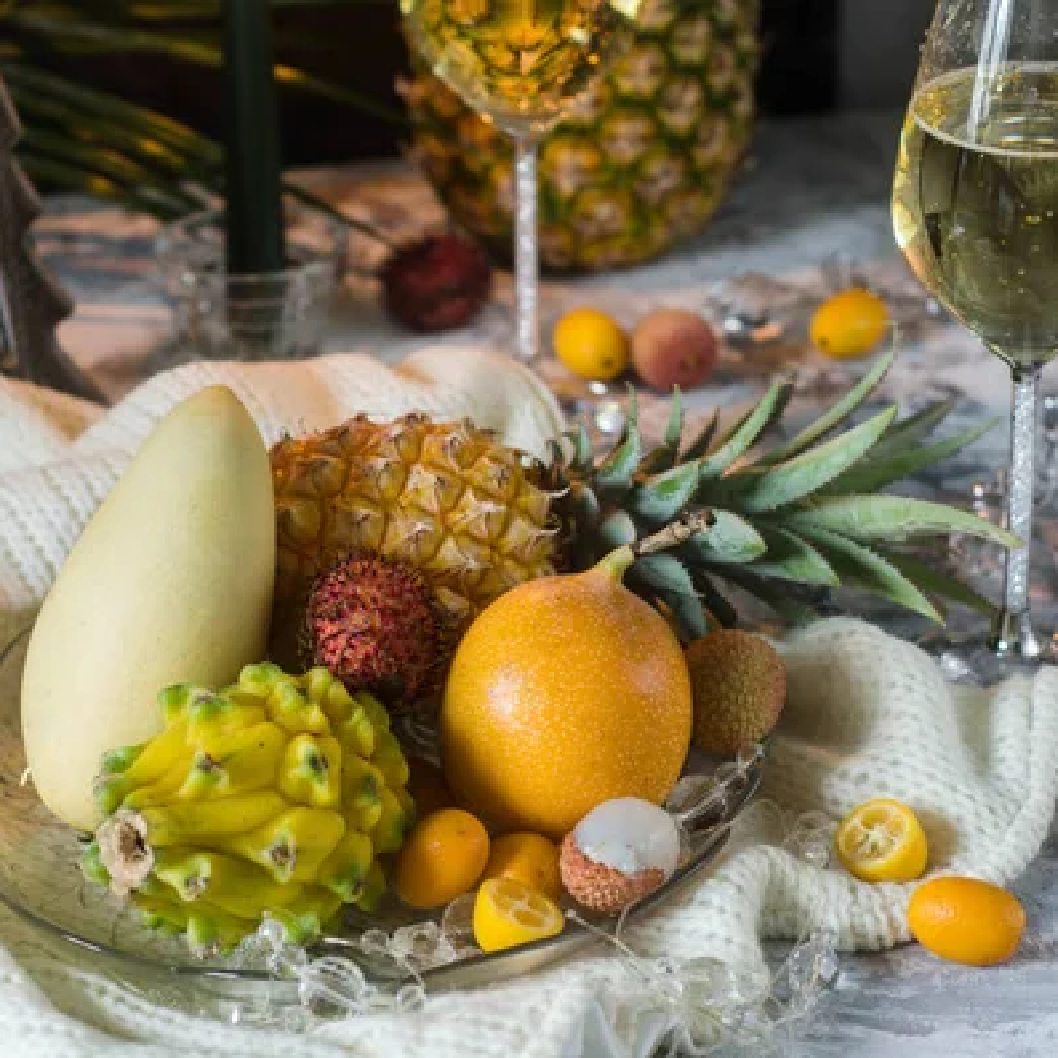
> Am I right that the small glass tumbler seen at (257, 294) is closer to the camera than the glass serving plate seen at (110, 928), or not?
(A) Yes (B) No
B
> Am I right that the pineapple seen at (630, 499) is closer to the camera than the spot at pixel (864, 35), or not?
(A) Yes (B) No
A
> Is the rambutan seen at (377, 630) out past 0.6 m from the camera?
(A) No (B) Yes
B
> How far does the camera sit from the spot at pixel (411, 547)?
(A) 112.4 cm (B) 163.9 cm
A
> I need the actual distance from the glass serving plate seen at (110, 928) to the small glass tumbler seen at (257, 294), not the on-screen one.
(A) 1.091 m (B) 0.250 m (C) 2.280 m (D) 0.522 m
D
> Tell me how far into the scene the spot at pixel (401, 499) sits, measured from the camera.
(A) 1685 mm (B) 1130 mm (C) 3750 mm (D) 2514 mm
B
